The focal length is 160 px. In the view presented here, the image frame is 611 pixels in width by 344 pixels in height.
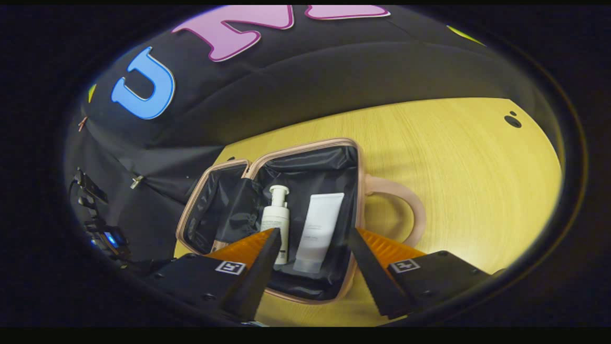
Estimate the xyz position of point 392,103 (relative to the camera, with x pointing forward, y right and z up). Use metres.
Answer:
(0.317, 0.216, 0.200)

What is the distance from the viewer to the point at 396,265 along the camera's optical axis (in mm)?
61

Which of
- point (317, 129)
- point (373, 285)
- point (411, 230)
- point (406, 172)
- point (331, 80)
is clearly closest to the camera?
point (373, 285)

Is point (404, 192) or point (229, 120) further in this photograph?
point (229, 120)

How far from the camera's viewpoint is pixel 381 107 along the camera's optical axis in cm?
32.7

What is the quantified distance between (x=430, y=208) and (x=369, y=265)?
148mm

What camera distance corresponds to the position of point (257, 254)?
0.092 meters

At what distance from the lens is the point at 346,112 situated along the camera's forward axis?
376mm

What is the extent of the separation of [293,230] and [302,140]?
23.6cm

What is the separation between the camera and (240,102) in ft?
1.200

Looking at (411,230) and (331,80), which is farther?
(331,80)

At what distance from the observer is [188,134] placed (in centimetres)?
44.9

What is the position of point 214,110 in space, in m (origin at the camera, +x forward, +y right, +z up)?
(0.387, -0.279, 0.216)

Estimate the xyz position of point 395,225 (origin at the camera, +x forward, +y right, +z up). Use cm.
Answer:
(17.7, 12.1, -8.1)

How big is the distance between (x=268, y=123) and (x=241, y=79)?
0.195 m

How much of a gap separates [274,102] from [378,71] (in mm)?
271

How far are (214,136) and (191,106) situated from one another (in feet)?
0.596

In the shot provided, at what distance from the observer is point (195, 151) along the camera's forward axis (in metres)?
0.523

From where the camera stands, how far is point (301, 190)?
27.7 centimetres

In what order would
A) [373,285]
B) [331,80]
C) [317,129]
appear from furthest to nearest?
[317,129]
[331,80]
[373,285]

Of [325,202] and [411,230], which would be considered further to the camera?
[325,202]

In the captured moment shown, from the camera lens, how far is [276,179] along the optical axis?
32.3 cm

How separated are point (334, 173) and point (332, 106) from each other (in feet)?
0.721
